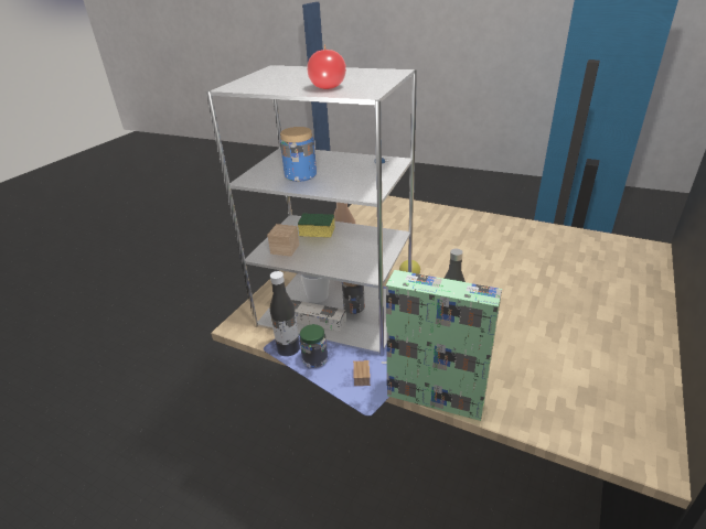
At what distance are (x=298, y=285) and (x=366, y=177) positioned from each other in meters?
0.49

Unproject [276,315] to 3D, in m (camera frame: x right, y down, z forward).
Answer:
(-0.183, 0.123, 1.143)

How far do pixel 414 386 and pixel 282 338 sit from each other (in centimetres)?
34.6

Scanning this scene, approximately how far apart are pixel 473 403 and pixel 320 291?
0.54 metres

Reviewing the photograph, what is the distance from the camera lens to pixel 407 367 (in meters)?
1.02

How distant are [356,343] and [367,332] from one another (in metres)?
0.05

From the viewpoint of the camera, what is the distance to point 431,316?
920 millimetres

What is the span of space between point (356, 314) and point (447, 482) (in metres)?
0.89

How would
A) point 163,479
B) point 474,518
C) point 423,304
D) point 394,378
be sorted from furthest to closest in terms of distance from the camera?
point 163,479 → point 474,518 → point 394,378 → point 423,304

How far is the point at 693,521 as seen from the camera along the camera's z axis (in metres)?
0.87

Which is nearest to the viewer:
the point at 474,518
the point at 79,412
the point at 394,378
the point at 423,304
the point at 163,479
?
the point at 423,304

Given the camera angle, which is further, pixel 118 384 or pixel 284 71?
pixel 118 384

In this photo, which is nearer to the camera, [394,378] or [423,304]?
[423,304]

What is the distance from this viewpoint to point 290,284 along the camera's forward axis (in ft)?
4.80

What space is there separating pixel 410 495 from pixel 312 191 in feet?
4.18

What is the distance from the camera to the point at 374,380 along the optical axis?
1133 mm

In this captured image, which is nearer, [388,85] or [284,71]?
[388,85]

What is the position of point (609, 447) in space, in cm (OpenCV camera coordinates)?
(51.3, 36.7, 95.6)

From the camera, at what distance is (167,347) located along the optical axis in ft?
8.17

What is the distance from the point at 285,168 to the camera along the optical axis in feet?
3.54

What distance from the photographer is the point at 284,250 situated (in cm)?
120.5

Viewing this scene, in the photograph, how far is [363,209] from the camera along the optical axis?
6.170 ft

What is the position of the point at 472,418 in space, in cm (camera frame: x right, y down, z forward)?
(25.7, 33.0, 102.7)
